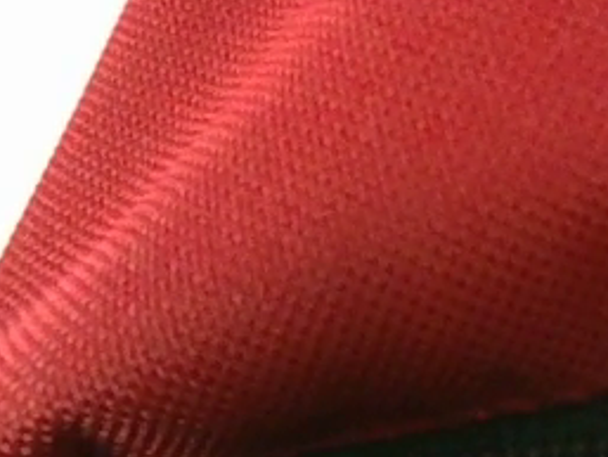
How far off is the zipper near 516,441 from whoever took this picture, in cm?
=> 8.0 centimetres
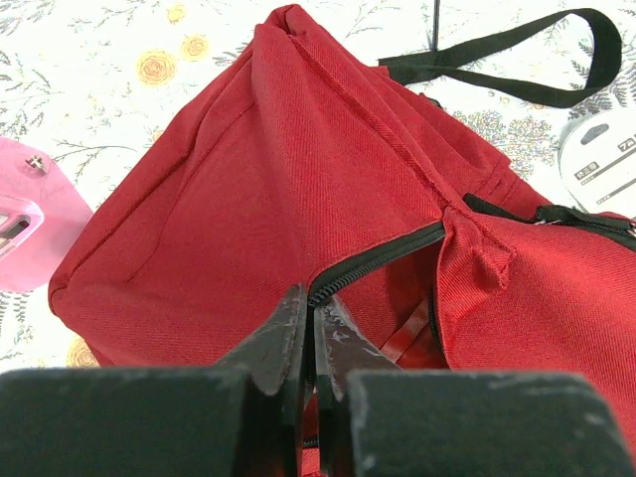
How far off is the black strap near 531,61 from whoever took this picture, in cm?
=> 37.5 centimetres
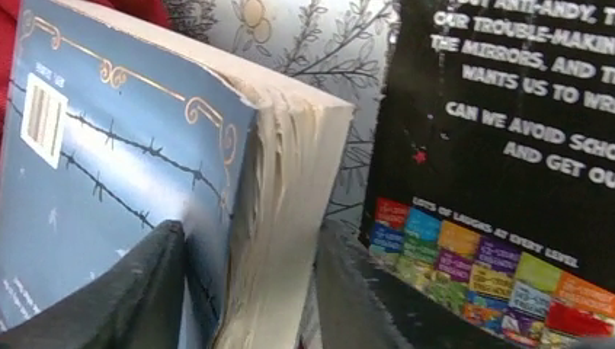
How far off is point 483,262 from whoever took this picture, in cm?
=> 13.7 centimetres
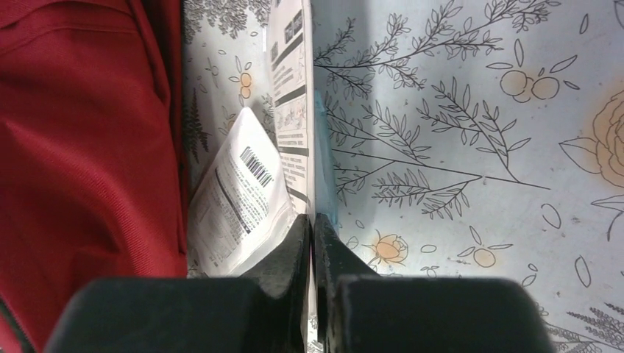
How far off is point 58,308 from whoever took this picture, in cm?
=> 15.1 centimetres
